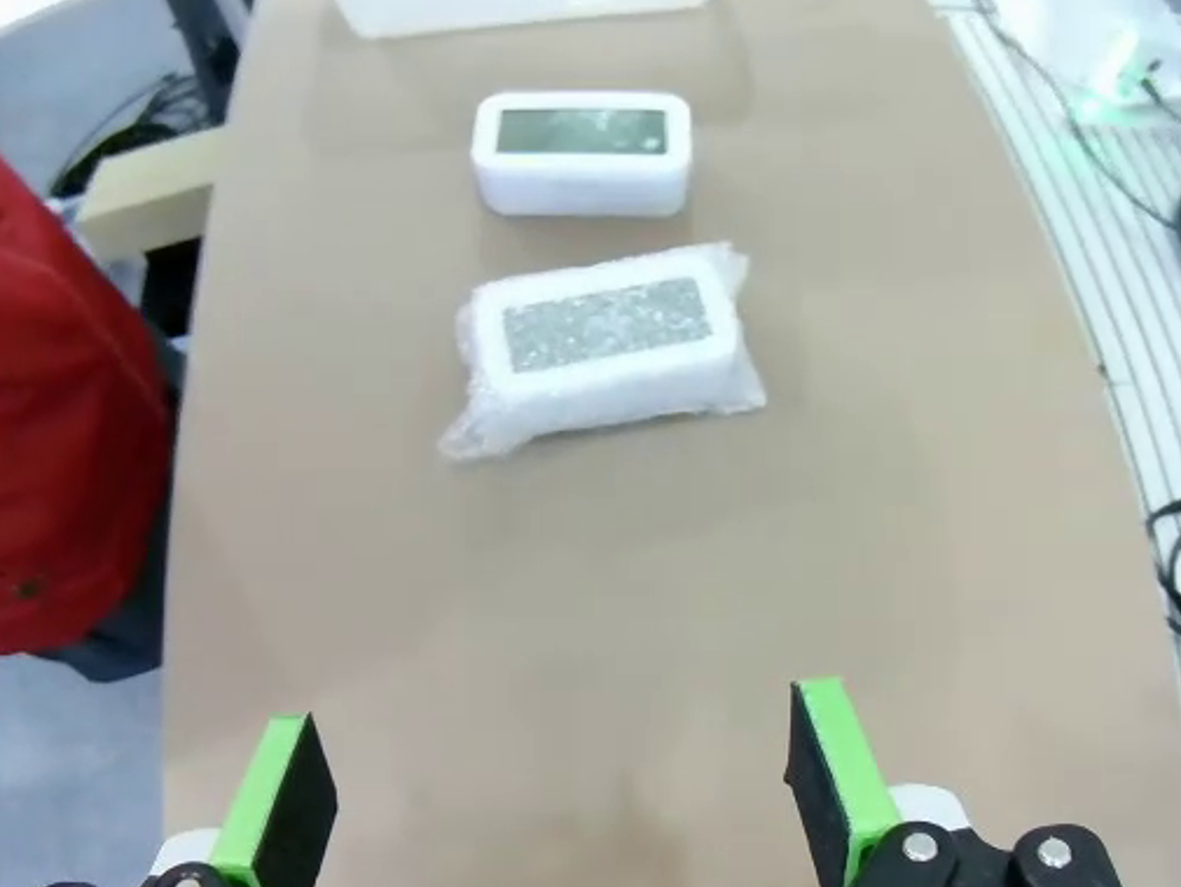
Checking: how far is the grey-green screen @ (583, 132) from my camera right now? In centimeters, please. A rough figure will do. Around 51 centimeters.
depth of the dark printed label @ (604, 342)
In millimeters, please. The dark printed label @ (604, 342) sits about 444 millimeters away.
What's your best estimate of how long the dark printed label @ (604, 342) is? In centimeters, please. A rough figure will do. Around 11 centimeters, longest side.
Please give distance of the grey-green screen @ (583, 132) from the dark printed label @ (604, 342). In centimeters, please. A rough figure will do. 16 centimeters or so.
